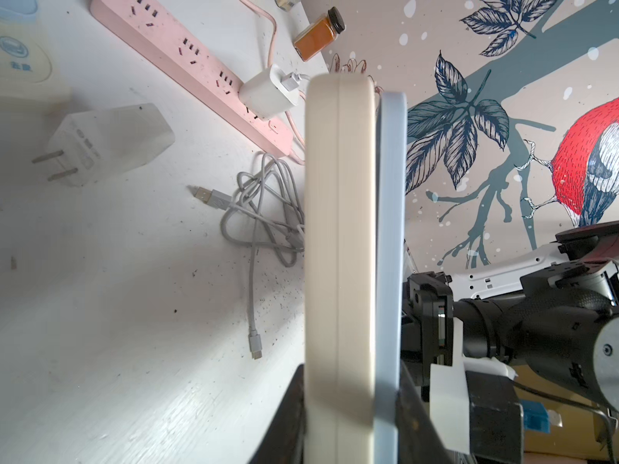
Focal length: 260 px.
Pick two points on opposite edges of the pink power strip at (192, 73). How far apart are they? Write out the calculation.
Physical span ≈ 4.7 cm
Endpoints: (183, 86), (209, 52)
Apparent span = √((209 − 183)² + (86 − 52)²) = 43 px
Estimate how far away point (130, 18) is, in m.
0.233
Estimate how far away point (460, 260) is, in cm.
83.2
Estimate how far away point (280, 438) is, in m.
0.065
